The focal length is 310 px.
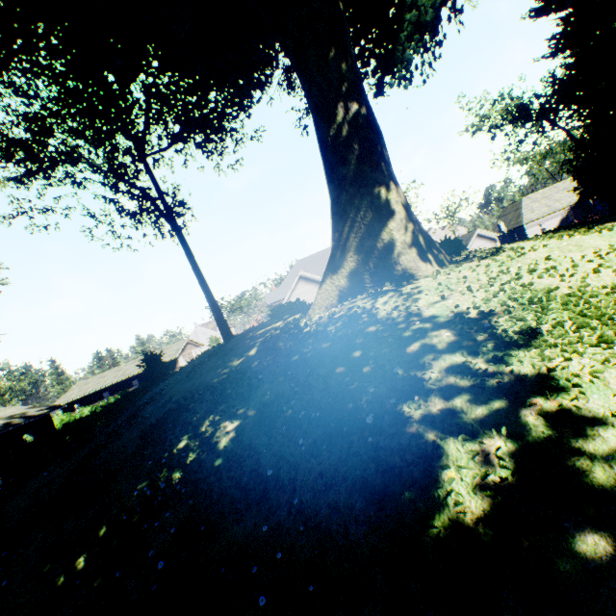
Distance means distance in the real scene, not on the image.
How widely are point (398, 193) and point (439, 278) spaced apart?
2724 millimetres

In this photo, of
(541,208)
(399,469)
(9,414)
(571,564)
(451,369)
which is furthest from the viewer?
(541,208)

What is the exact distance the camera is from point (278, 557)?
11.6 ft

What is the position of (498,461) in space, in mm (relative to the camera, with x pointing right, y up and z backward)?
(1906, -1539, -3088)

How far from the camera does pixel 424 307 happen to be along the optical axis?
248 inches

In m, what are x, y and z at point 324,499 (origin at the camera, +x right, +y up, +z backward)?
(0.21, -2.43, -3.92)

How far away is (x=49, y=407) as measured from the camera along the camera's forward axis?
28.2m

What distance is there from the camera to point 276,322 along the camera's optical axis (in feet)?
36.1

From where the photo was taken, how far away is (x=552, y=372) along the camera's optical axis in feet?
12.6

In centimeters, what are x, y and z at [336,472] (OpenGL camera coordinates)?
(38, -222, -416)

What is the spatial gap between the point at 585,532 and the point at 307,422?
366 cm

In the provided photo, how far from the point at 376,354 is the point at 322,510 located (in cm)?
270

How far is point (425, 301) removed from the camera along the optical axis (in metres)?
6.65

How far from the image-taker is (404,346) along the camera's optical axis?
548 cm

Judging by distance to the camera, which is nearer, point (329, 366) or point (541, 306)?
point (541, 306)

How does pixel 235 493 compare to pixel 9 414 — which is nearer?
pixel 235 493

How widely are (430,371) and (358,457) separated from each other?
1.71 m

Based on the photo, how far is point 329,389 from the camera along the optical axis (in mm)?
5734

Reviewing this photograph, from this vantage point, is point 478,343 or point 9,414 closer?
point 478,343

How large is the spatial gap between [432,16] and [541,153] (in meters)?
76.6

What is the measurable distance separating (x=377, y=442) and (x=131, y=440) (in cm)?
805

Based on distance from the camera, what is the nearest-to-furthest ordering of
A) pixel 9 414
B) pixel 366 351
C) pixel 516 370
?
pixel 516 370 < pixel 366 351 < pixel 9 414

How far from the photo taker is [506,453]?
3.26 m
